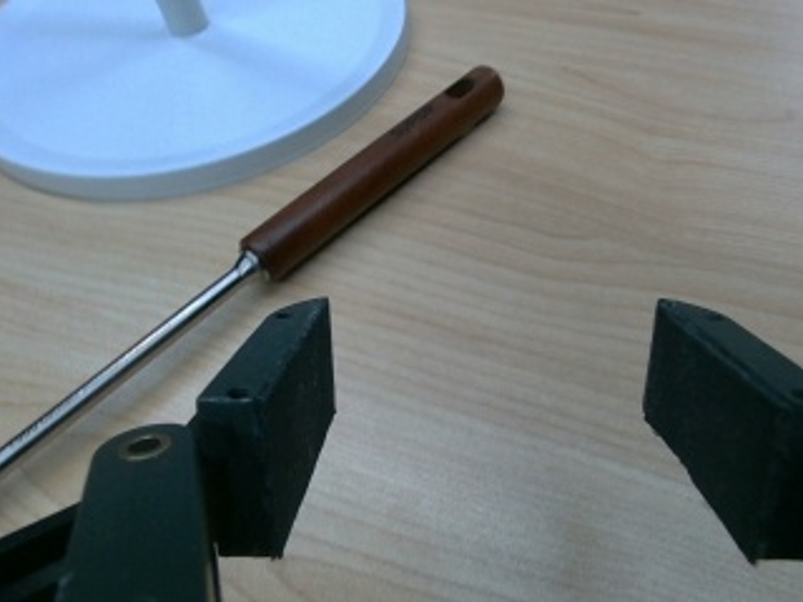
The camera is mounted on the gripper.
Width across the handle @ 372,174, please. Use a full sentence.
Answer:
The true width of the handle @ 372,174 is 1.8 centimetres.
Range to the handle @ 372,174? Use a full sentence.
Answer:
From where the picture was taken, the handle @ 372,174 is about 19.2 centimetres away.
